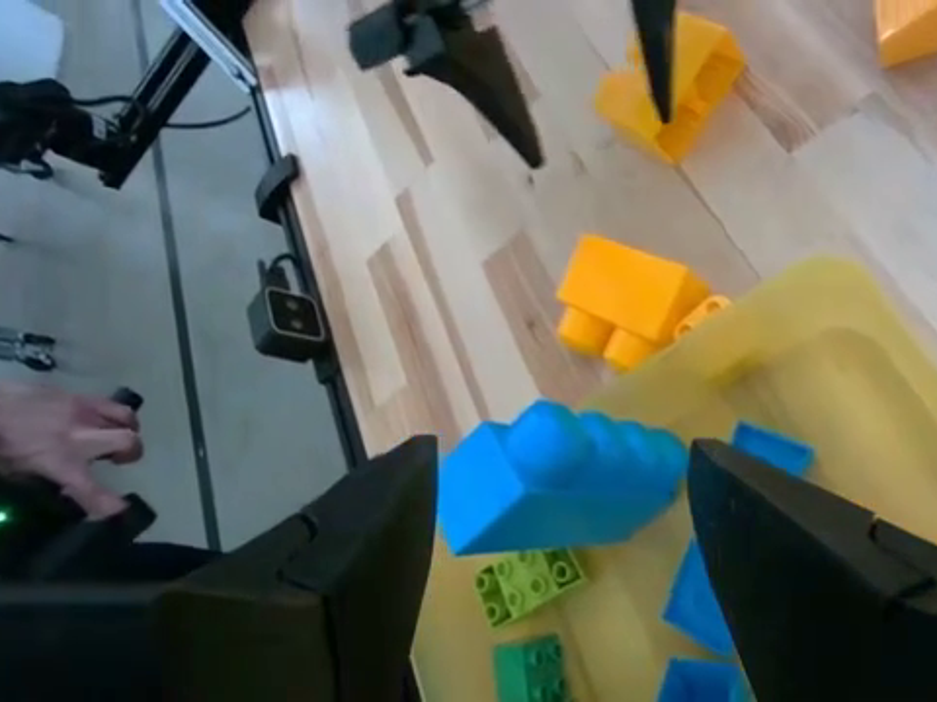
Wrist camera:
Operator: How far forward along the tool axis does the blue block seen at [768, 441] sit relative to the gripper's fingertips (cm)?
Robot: 14.8 centimetres from the fingertips.
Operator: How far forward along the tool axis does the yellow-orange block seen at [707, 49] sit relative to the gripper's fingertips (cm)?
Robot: 25.0 centimetres from the fingertips.
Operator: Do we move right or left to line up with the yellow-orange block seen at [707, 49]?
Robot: Should be right.
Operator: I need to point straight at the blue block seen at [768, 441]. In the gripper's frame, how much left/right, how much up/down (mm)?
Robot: To center the blue block seen at [768, 441] on the tool axis, the gripper moves 102 millimetres to the right and 76 millimetres down.
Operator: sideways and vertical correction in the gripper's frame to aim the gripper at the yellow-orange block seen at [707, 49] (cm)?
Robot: You'd move 8.7 centimetres to the right and 8.7 centimetres up.
